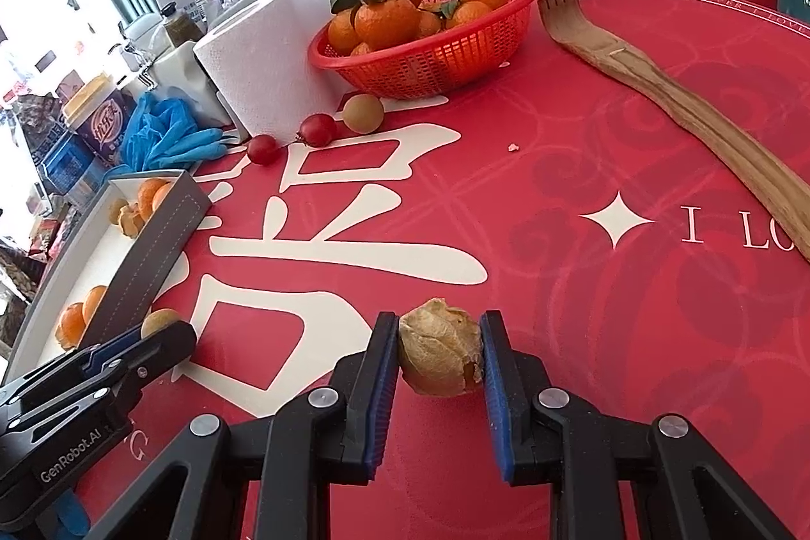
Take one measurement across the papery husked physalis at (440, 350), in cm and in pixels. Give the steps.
True span ~ 2.9 cm
Endpoints: (440, 297), (440, 397)
Span in the image = 397 - 297 = 100 px
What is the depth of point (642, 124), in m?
0.176
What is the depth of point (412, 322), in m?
0.108
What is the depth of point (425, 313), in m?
0.108
